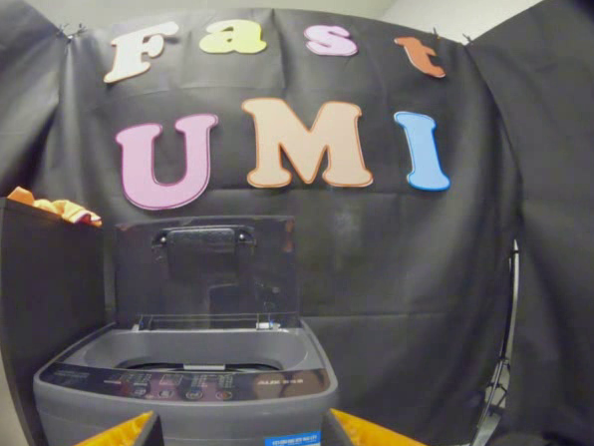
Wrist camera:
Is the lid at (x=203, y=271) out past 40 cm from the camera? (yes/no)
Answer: yes
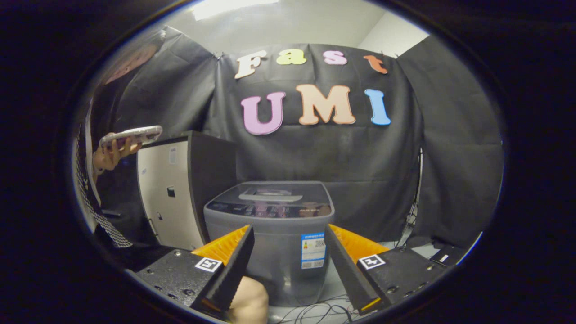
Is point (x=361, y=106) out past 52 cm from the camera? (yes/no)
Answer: yes
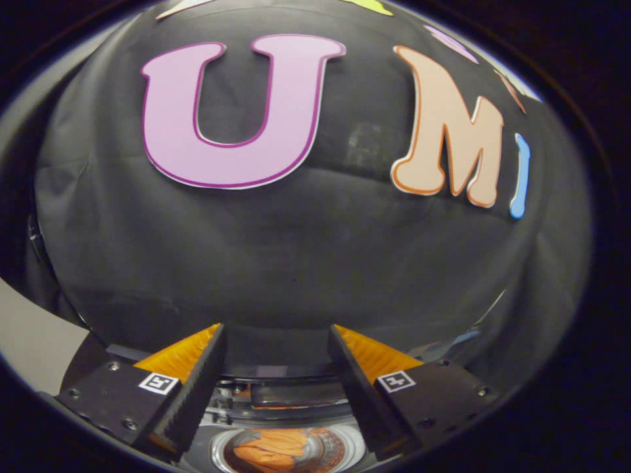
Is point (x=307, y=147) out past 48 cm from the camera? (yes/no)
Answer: no
